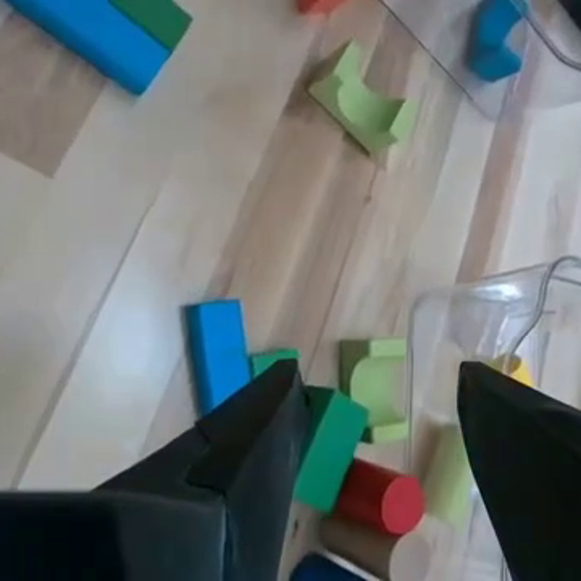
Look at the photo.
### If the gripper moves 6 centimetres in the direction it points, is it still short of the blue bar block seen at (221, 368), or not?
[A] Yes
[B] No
A

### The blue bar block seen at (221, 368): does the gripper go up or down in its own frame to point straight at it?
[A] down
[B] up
A

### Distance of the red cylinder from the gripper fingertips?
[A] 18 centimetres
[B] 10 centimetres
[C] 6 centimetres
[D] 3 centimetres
A

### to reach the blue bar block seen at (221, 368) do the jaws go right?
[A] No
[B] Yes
A

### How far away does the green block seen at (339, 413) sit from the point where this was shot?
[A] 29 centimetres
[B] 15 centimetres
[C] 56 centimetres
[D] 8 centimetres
A

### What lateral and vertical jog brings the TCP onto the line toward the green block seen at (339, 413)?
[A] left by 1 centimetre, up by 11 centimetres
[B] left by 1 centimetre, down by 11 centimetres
B

